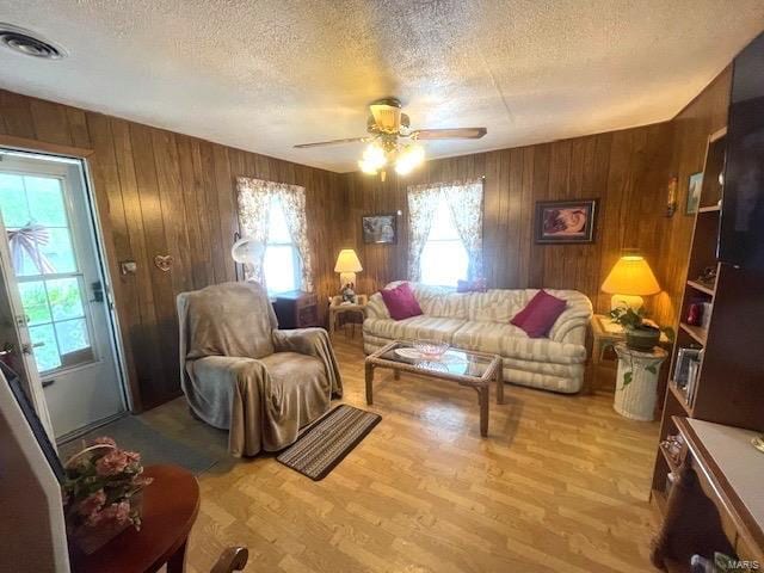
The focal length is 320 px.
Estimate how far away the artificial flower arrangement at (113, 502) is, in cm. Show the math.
Edges: (98, 438), (98, 549)
Physical span: about 29.5 cm
Span in the image = 549 - 438 = 111 px
Distance from the camera = focal length * physical span / span in the image = 320 * 29.5 / 111 = 85.0 cm
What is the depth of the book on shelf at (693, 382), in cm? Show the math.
Edges: (699, 352), (690, 406)
Physical span: about 24.6 cm
Span in the image = sqrt((699 - 690)^2 + (406 - 352)^2) = 55 px
Distance from the camera = focal length * physical span / span in the image = 320 * 24.6 / 55 = 143.1 cm
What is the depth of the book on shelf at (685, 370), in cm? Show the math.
Edges: (692, 347), (678, 388)
Physical span: about 21.0 cm
Span in the image = sqrt((692 - 678)^2 + (388 - 347)^2) = 43 px
Distance from the camera = focal length * physical span / span in the image = 320 * 21.0 / 43 = 156.3 cm
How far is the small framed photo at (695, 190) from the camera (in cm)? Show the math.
Edges: (697, 172), (691, 214)
Physical span: about 31.0 cm
Span in the image = sqrt((697 - 691)^2 + (214 - 172)^2) = 42 px
Distance from the camera = focal length * physical span / span in the image = 320 * 31.0 / 42 = 236.2 cm
